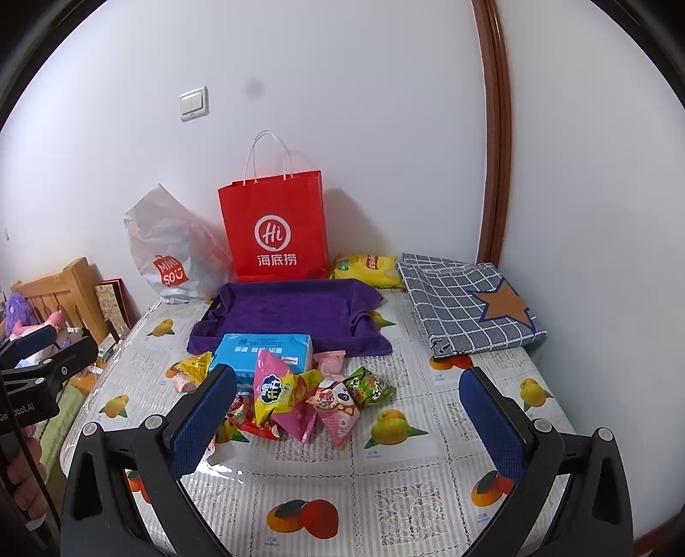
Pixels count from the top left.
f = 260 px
Query: Q: distance between the point at (259, 269) and the point at (291, 493)? I need it in meters.
Result: 0.489 m
Query: i need the depth for the point at (387, 214)
I need it in meters.
Result: 0.672 m
Query: In this image, which is closer: the point at (242, 119) or the point at (451, 366)?
Result: The point at (451, 366)
Query: Is the point at (259, 269) more remote from the camera than the point at (291, 493)?
Result: Yep
Query: I want the one farther from the camera, the point at (235, 441) or the point at (479, 270).
Result: The point at (479, 270)
Query: Can you measure the point at (479, 270) to the point at (235, 441)? I need it in meters.
Result: 0.657 m
Query: For the log: distance between the point at (242, 119) and the point at (387, 214)? I need it in meters.
Result: 0.461 m
